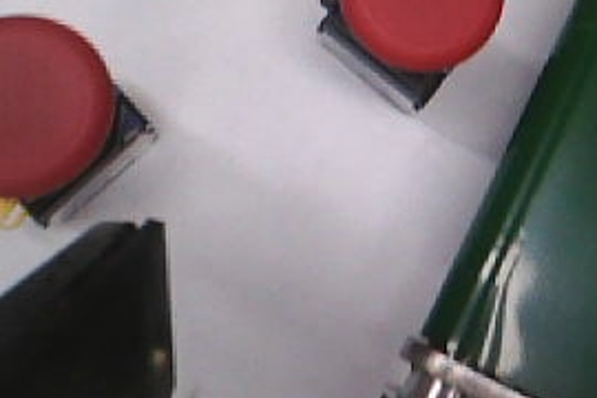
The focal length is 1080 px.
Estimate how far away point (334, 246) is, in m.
0.305
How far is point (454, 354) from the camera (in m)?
0.237
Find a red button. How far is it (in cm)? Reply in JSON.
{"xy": [21, 93], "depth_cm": 22.9}
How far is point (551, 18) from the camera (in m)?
0.326
